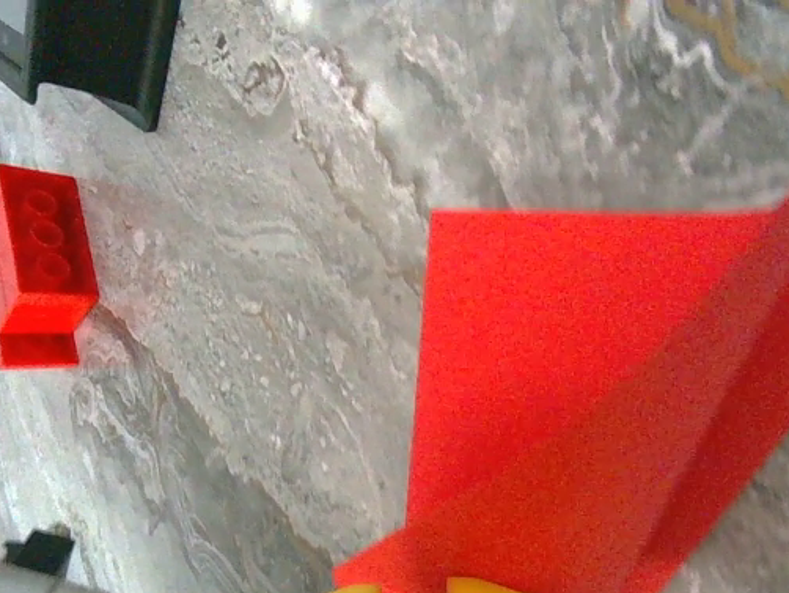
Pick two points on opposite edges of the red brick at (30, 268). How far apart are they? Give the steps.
Real span ≈ 8.9 cm
Edges: (23, 169), (37, 366)
Span in the image = √((37 − 23)² + (366 − 169)²) = 197 px
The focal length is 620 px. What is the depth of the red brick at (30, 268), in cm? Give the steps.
Distance = focal length × real span / span in the image = 620 × 8.9 / 197 = 28.0 cm
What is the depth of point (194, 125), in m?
0.21
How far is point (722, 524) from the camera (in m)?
0.10
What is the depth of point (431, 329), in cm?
13.7
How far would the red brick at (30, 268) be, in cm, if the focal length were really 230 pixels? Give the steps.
Distance = focal length × real span / span in the image = 230 × 8.9 / 197 = 10.4 cm
